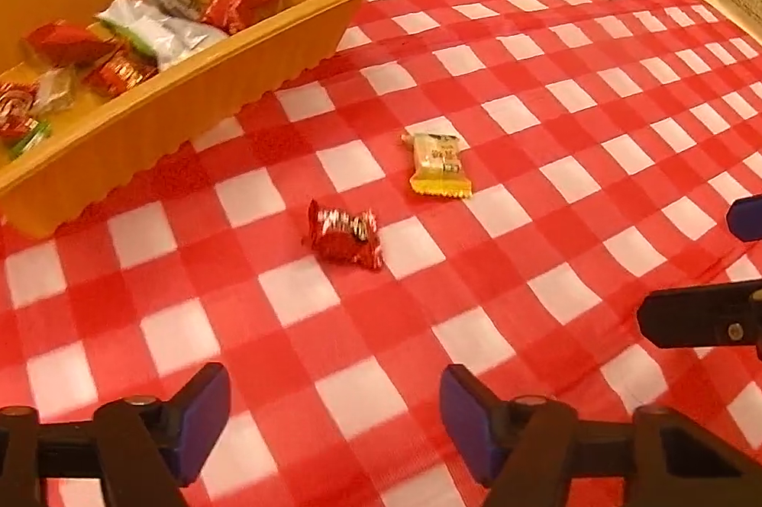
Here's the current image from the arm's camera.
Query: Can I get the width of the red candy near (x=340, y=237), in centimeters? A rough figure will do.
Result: 2
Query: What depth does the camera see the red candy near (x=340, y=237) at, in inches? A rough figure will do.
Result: 10
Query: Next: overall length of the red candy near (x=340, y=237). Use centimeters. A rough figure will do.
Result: 3
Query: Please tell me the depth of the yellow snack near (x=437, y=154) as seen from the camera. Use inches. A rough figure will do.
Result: 11
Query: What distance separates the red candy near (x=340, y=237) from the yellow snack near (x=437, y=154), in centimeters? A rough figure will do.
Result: 8
